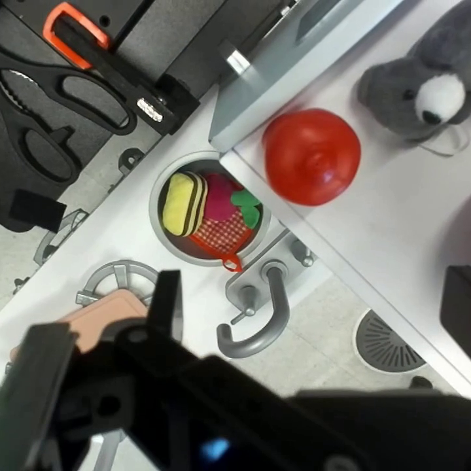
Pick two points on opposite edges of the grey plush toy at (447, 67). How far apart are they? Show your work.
True span ≈ 4.1 cm
Opposite edges: (430, 28), (468, 117)
Apparent span = √((468 − 430)² + (117 − 28)²) = 97 px
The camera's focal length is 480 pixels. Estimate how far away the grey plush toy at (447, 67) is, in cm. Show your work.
Depth = focal length × true span / apparent span = 480 × 4.1 / 97 = 20.3 cm
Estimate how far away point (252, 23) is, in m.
0.513
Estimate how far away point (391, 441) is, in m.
0.083
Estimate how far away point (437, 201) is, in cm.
23.9
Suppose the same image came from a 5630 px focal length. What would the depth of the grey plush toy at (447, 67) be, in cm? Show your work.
Depth = focal length × true span / apparent span = 5630 × 4.1 / 97 = 238.0 cm
